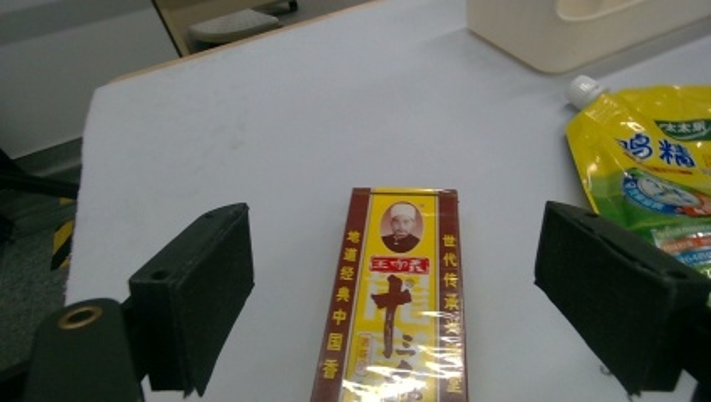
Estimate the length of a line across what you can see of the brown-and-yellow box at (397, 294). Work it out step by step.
Real span ≈ 5.7 cm
Edges: (332, 294), (461, 294)
Span in the image = 461 - 332 = 129 px
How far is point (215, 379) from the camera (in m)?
0.170
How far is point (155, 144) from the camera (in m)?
0.300
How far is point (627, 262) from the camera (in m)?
0.069
